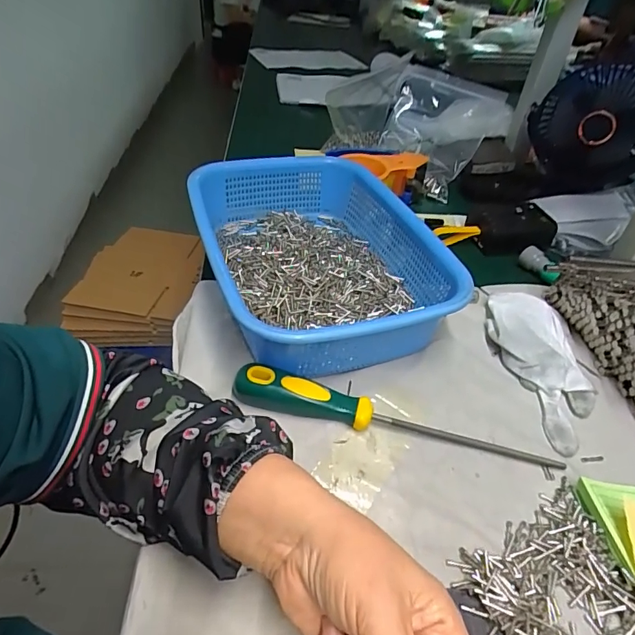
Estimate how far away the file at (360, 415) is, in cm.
33.8
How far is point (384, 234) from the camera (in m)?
0.413
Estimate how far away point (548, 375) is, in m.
0.394
